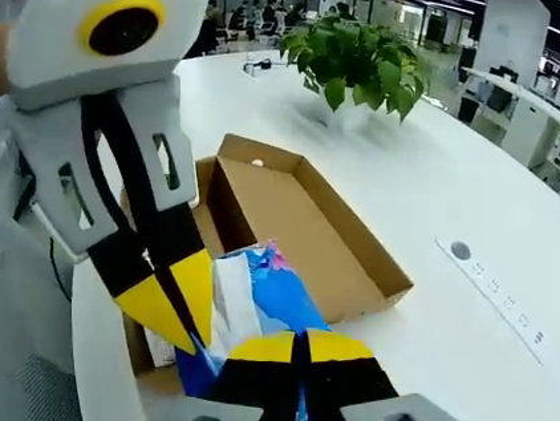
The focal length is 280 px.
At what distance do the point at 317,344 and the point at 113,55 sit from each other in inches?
4.77

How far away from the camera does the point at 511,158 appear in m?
0.67

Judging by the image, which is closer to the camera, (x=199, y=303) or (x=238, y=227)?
(x=199, y=303)

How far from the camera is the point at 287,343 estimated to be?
0.10 metres

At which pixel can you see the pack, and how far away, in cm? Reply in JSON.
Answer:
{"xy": [260, 306], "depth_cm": 13.6}

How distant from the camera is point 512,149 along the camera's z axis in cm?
214.1

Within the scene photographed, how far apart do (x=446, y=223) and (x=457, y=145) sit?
39.3cm

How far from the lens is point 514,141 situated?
2.10 m

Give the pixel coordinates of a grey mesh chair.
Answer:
(8,399)

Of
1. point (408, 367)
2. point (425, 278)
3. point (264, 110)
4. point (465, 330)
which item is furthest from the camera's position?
point (264, 110)

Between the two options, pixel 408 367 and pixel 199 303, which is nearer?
pixel 199 303

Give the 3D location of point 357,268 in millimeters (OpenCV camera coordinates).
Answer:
(100, 76, 349)

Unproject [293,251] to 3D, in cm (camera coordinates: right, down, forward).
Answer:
(1.5, 4.6, 30.9)

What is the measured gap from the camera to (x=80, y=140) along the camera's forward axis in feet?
0.29

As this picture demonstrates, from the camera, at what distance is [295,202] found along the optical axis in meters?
0.42

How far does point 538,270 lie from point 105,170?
92.2 cm

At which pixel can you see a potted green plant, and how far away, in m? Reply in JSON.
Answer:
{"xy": [353, 60], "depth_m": 0.532}

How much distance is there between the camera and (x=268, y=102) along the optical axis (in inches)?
32.79

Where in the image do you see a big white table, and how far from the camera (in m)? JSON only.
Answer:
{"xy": [499, 226], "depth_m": 0.438}

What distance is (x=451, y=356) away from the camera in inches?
10.46

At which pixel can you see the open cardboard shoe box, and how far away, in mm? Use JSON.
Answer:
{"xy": [300, 233], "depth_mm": 352}

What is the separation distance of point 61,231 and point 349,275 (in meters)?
0.30
